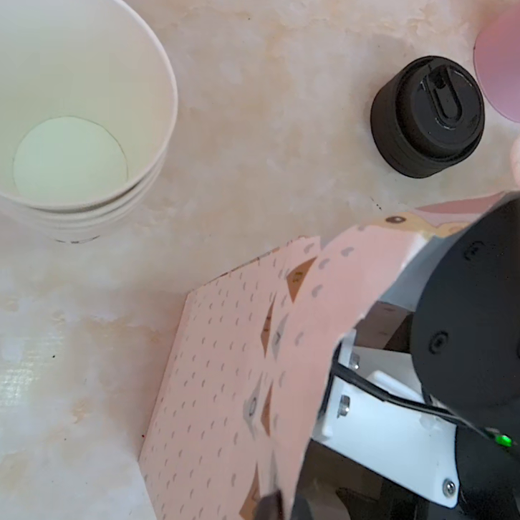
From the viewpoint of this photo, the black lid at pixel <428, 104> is 38.7 cm away.
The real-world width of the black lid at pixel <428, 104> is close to 9.3 cm.
